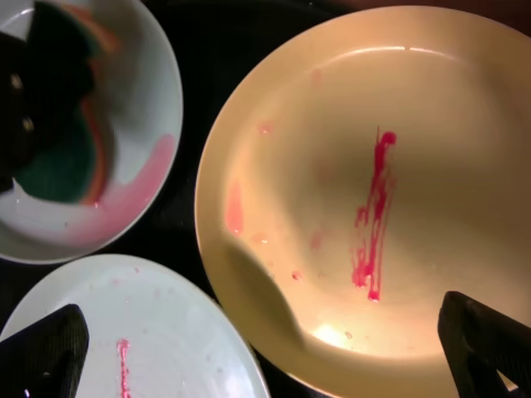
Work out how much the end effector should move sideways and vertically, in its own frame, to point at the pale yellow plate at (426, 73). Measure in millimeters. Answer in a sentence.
To center the pale yellow plate at (426, 73) on the tool axis, the gripper moves 85 millimeters to the right and 54 millimeters up.
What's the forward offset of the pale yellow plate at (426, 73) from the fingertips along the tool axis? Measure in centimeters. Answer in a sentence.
Along the gripper's pointing direction, the pale yellow plate at (426, 73) lies ahead of the fingertips by 11.4 centimeters.
